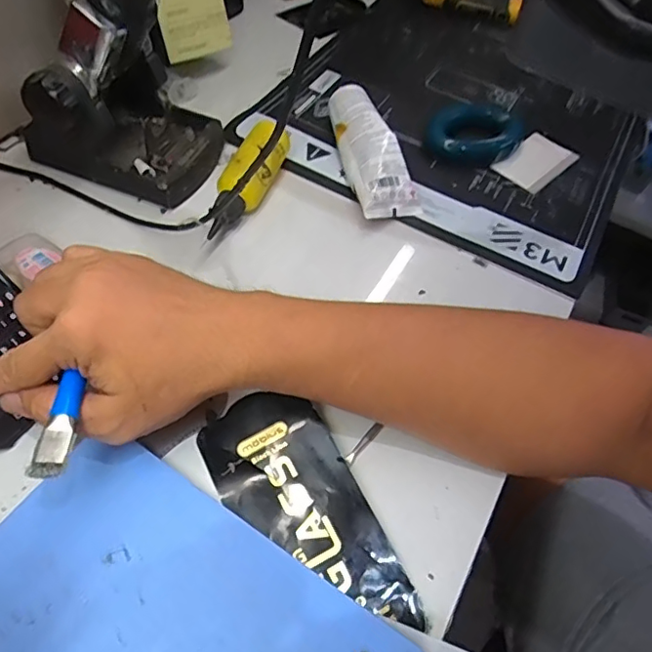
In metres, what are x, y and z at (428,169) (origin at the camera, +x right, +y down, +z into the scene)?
(0.095, -0.144, 0.513)

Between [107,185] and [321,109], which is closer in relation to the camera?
[107,185]

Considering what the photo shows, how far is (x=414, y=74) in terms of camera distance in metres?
0.590

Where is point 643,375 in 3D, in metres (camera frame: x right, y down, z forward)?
(0.171, 0.027, 0.300)

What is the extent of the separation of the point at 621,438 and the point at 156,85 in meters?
0.436

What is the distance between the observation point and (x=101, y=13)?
370 mm

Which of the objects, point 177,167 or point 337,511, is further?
point 177,167

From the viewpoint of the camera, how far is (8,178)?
45.6 centimetres

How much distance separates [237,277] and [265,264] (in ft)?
0.086

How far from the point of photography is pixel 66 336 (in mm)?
271

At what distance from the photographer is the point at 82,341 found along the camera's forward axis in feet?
0.893

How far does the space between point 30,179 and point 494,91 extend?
46.9 centimetres

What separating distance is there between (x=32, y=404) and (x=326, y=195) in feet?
0.947

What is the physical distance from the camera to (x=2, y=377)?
289 millimetres

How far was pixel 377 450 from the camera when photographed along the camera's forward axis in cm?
34.6

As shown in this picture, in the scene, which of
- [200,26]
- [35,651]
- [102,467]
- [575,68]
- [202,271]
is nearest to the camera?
[35,651]

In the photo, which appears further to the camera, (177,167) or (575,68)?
(575,68)

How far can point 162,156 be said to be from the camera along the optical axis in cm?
47.0

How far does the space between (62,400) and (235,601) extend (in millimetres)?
135

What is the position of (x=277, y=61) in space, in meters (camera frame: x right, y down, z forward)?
(-0.052, -0.286, 0.603)

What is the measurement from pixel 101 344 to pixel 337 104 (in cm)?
34.1

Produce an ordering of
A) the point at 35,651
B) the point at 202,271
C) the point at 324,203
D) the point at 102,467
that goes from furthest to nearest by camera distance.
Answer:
the point at 324,203 > the point at 202,271 > the point at 102,467 > the point at 35,651

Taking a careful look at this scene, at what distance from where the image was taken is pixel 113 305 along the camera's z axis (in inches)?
10.99
